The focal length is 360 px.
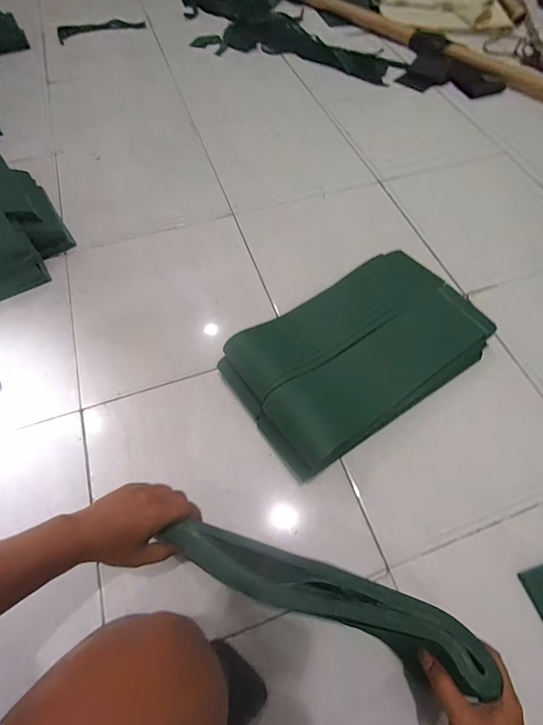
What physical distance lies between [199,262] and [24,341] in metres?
0.383

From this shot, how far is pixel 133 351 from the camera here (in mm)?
691

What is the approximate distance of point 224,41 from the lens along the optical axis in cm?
125.5

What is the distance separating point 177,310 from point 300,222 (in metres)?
0.373

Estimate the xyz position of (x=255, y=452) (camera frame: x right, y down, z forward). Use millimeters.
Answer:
(-27, 150, 591)

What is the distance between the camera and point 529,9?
132.2 cm

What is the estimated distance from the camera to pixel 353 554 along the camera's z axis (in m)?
0.525

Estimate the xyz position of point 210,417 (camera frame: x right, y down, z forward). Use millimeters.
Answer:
(-107, 96, 621)

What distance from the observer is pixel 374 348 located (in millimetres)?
577

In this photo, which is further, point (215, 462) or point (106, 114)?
point (106, 114)

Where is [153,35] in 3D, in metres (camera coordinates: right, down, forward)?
(-0.422, -1.171, 1.274)

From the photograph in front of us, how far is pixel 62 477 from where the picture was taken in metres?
0.578

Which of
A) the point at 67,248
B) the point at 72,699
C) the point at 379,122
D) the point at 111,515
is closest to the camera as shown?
the point at 72,699

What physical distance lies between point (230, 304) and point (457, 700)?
66.6 cm

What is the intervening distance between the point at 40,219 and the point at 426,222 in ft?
2.864

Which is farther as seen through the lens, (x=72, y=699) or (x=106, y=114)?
(x=106, y=114)

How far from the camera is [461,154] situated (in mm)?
944

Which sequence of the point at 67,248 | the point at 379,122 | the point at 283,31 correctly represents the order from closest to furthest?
the point at 67,248
the point at 379,122
the point at 283,31

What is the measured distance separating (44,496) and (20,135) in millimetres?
1046

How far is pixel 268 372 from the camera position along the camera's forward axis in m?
0.582

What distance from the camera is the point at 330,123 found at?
1.032 m

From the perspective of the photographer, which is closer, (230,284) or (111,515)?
(111,515)

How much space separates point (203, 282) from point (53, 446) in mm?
416
